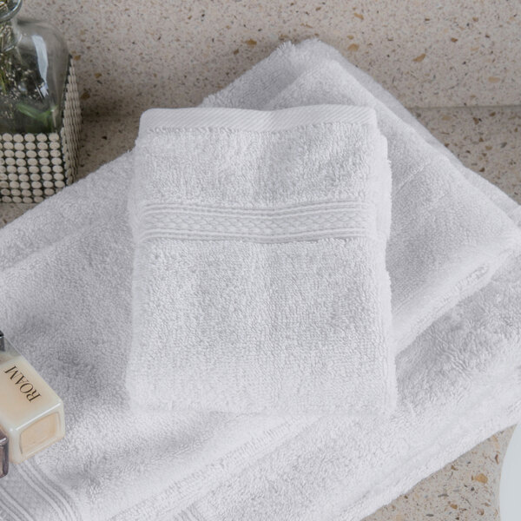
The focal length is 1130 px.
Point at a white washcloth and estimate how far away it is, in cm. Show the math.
Location: (262, 261)
Opposite edges: (252, 110), (270, 410)
Span in the image = sqrt((270 - 252)^2 + (410 - 110)^2) = 301 px
Actual span ≈ 15.5 cm
Distance = focal length * actual span / span in the image = 1130 * 15.5 / 301 = 58.2 cm
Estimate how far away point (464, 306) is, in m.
0.660
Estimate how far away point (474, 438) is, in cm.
69.9
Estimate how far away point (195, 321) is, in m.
0.570
